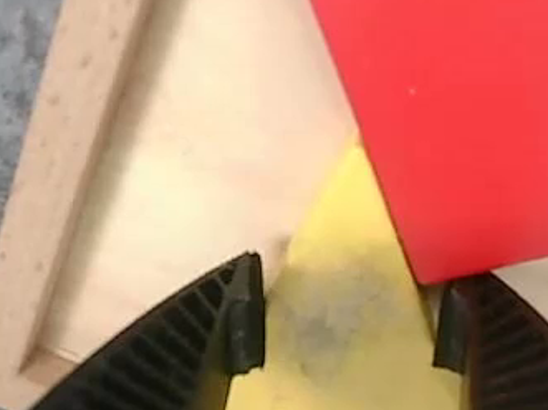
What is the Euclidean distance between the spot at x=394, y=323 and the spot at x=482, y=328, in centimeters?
Best guess: 2.8 cm.

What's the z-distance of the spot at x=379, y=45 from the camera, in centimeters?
I'd estimate 10.3 cm.

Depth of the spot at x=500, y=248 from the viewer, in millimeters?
119 mm from the camera.

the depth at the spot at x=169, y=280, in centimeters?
The depth is 13.9 cm.

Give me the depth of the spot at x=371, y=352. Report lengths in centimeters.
It's 13.8 cm away.

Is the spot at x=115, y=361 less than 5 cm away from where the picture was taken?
no

